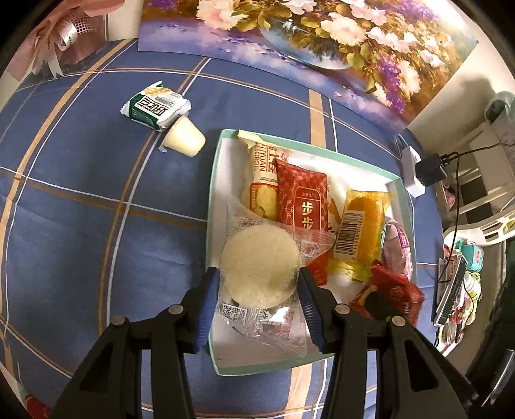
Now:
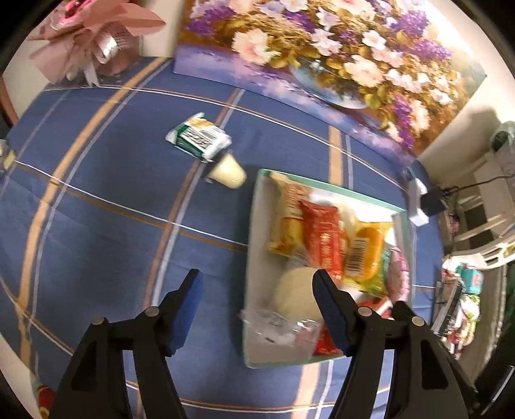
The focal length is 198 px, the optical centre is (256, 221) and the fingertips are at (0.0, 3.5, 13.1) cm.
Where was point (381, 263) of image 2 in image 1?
[379, 241]
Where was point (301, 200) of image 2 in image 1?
[275, 161]
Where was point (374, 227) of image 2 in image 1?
[370, 198]
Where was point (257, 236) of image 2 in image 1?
[220, 209]
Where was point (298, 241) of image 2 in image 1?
[271, 213]
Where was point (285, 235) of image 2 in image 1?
[254, 205]
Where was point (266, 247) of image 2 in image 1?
[232, 222]
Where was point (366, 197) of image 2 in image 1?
[355, 161]
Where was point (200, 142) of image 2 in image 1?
[154, 109]
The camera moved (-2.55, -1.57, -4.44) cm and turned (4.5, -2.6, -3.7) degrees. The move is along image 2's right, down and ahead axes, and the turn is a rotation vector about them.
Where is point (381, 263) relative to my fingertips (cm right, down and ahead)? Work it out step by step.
Same point in image 1: (379, 241)
Lens distortion: too large to triangulate
Depth ~ 22.6 cm
Right of the camera ~ 17.0 cm
Down from the camera ~ 5.7 cm
Offset = (right, down, depth) - fingertips = (17.0, 5.7, 22.6) - (0.0, 3.5, 13.1) = (17.0, 2.2, 9.5) cm
Would the fingertips close on that exact spot? no
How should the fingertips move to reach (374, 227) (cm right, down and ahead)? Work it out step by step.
Same point in image 1: (370, 198)
Lens distortion: too large to triangulate
Depth ~ 23.4 cm
Right of the camera ~ 15.9 cm
Down from the camera ~ 0.9 cm
Offset = (right, down, depth) - fingertips = (15.9, 0.9, 23.4) - (0.0, 3.5, 13.1) = (15.9, -2.6, 10.3) cm
Would the fingertips close on that exact spot? no
